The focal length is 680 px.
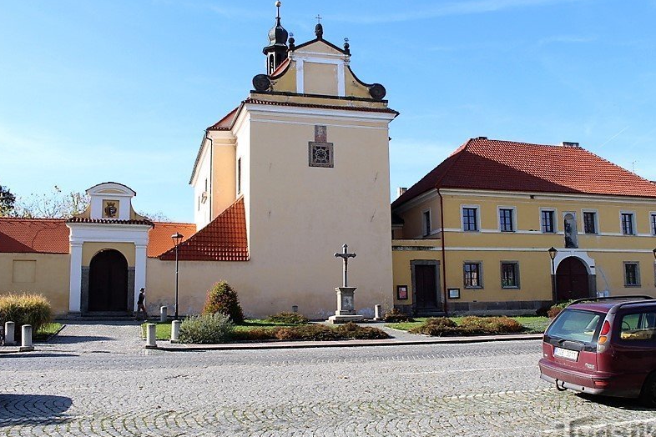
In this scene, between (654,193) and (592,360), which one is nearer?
(592,360)

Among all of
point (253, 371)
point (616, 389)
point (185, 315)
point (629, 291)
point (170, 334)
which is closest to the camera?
point (616, 389)

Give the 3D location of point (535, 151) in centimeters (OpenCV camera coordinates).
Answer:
(1291, -419, 4182)

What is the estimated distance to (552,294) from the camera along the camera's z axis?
37177 mm

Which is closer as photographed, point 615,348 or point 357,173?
point 615,348

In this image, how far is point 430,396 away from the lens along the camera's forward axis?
996cm

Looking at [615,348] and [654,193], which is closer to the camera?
[615,348]

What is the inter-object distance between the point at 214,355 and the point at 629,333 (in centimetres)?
1175

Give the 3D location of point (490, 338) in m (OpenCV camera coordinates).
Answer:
(5.43, 4.01, 22.48)

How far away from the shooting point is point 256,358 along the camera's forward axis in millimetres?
16893

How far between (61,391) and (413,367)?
259 inches

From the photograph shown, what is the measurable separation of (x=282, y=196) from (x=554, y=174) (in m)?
17.0

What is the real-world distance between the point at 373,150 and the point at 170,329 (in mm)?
14333

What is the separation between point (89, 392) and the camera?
10851 mm

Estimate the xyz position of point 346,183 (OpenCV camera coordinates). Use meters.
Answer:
(0.95, -1.74, 34.18)

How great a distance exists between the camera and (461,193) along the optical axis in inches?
1439

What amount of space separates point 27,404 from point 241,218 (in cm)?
2441

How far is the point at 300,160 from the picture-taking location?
33845mm

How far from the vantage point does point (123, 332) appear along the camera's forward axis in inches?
992

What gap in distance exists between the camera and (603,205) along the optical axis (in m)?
39.2

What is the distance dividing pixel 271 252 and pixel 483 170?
13512mm

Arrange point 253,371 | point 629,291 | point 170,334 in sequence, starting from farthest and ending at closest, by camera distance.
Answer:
point 629,291 > point 170,334 > point 253,371

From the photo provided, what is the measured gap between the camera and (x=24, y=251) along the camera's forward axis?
33.7 meters
